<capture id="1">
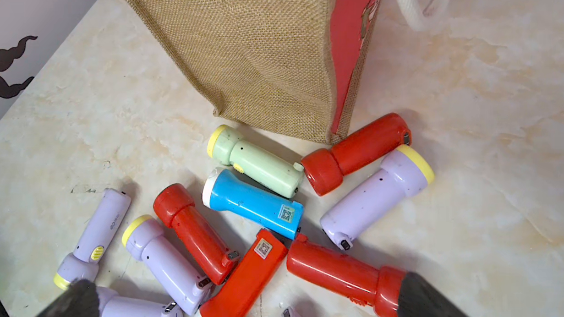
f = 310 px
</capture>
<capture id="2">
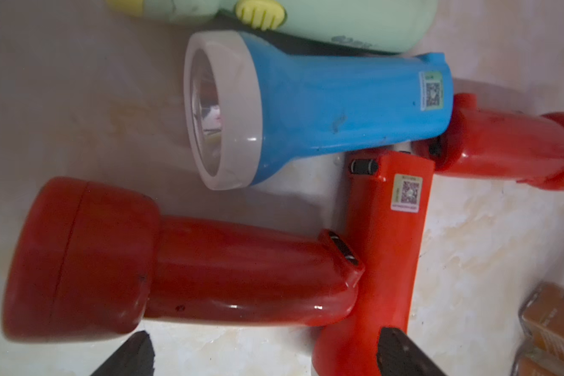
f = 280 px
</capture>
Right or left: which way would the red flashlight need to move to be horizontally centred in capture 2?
right
